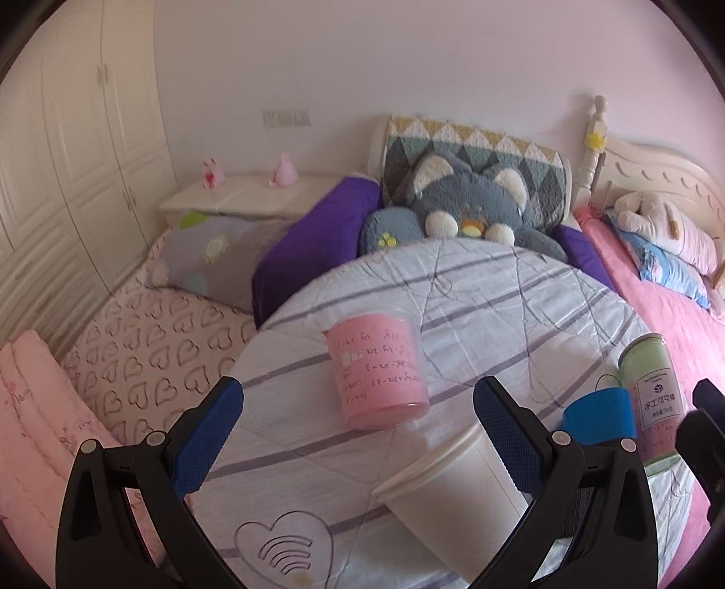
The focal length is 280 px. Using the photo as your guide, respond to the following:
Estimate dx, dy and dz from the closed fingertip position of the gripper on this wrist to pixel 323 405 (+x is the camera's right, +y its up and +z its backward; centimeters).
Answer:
(-2.4, -4.6, -6.8)

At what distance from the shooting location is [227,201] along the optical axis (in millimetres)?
1088

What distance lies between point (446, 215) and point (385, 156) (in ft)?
1.065

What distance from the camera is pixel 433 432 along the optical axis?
182 mm

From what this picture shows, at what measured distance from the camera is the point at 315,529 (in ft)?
0.427

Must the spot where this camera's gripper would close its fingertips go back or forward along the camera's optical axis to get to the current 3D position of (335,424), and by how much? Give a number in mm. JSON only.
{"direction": "forward", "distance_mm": 57}

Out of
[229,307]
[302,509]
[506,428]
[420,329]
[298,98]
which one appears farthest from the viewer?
[298,98]

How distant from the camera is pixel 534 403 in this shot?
0.630 ft

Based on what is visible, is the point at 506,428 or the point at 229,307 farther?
the point at 229,307

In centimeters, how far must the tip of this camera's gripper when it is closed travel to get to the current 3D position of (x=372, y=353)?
4.3

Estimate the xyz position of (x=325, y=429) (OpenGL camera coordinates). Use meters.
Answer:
(-0.022, -0.095, -0.185)

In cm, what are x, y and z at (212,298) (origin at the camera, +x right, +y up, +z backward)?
(-50.6, -0.3, -89.3)

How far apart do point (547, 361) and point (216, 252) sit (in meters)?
0.965

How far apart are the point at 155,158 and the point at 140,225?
438mm

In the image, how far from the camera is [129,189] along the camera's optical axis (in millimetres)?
1162

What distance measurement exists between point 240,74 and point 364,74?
2.069ft

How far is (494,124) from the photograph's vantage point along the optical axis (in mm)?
826

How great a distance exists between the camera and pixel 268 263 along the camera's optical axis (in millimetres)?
582

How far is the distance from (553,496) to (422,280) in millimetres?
272

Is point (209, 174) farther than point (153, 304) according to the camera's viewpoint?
Yes

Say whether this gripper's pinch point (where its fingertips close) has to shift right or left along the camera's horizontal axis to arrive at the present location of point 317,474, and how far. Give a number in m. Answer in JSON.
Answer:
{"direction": "left", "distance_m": 0.026}

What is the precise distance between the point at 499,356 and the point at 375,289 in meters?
0.144

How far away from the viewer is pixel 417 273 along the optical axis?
0.312 metres

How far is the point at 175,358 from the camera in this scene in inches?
28.42

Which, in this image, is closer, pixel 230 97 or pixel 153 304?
pixel 153 304

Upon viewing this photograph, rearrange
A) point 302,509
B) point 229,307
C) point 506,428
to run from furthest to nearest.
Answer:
point 229,307
point 302,509
point 506,428

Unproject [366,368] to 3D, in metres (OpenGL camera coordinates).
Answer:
(0.006, -0.043, -0.167)
